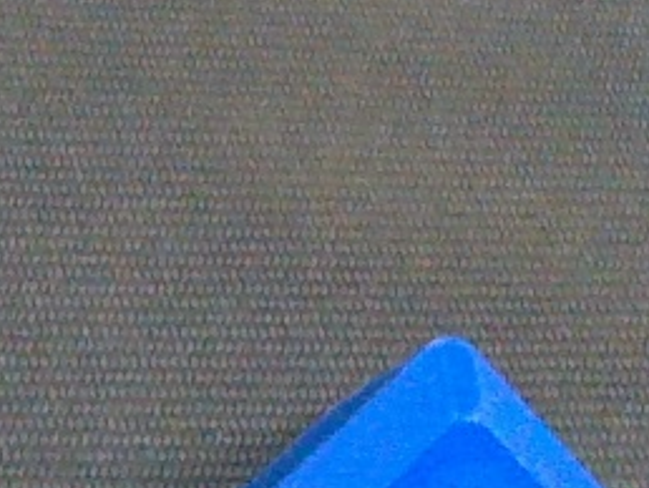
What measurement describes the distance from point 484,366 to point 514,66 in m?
0.11

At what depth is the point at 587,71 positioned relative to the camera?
192mm

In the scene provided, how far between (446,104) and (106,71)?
62 millimetres

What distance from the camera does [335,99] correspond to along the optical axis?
18.3 cm

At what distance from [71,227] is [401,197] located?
0.06 meters

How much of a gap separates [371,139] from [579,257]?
0.04 m

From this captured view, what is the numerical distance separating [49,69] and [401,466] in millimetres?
116

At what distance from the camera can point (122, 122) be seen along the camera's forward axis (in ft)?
0.58

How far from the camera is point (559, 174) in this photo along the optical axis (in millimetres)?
184

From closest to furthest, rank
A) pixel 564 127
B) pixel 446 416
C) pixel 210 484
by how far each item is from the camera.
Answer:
pixel 446 416 → pixel 210 484 → pixel 564 127

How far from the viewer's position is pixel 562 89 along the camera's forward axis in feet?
0.62

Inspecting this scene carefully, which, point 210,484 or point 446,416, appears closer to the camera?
point 446,416

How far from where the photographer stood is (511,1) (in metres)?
0.20

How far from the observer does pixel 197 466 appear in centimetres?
15.9

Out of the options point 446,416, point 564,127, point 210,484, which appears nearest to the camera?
point 446,416

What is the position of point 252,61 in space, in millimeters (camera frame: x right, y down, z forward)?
(-14, -34, 184)

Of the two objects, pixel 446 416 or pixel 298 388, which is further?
pixel 298 388

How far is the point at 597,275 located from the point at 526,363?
0.068 ft

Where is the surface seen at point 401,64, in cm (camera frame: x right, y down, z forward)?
(1.4, -3.4, 18.7)

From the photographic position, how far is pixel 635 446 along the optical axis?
0.17 metres

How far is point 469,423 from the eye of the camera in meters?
0.09

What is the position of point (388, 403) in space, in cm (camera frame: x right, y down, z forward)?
(0.5, 1.4, 9.4)
